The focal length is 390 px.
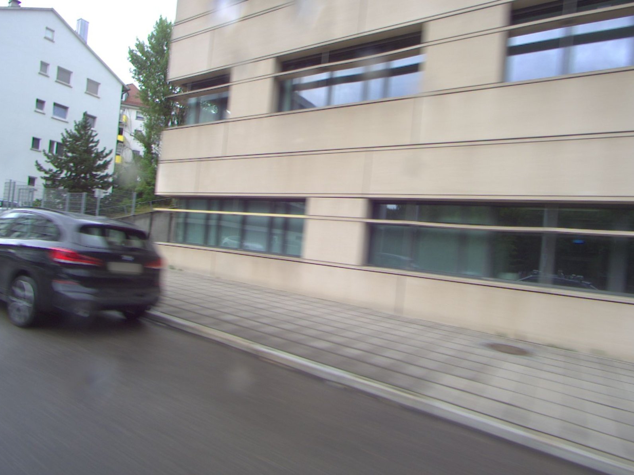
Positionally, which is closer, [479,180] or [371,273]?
[479,180]

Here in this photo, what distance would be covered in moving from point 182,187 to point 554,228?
38.2ft

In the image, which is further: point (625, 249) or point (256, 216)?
point (256, 216)

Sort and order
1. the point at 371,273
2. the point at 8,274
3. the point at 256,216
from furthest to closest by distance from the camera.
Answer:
the point at 256,216
the point at 371,273
the point at 8,274

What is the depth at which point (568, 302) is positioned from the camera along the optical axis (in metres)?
7.60

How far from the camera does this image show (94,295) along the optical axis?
5324mm

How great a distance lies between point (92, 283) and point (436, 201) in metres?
7.12

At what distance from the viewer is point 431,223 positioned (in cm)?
1014

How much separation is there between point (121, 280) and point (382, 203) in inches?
260

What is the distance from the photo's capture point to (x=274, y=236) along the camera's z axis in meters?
12.6

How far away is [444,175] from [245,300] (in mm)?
5596

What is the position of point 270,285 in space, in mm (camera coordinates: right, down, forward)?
(-1391, 1402, 11661)

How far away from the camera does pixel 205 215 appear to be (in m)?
13.4

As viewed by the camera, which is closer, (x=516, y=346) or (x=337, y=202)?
(x=516, y=346)

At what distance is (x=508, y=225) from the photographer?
876cm

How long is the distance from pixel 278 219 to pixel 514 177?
634cm

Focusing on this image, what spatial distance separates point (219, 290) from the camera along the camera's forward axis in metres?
10.9

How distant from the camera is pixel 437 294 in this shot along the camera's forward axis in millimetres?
8961

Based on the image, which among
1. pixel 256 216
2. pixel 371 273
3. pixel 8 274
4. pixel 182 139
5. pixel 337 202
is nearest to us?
pixel 8 274

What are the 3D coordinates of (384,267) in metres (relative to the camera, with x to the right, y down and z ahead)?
(1.80, 0.78, 10.38)

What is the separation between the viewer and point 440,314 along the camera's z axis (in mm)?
8866

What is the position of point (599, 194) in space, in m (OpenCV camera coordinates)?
(5.40, -0.80, 7.46)

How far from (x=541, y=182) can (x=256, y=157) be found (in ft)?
26.0
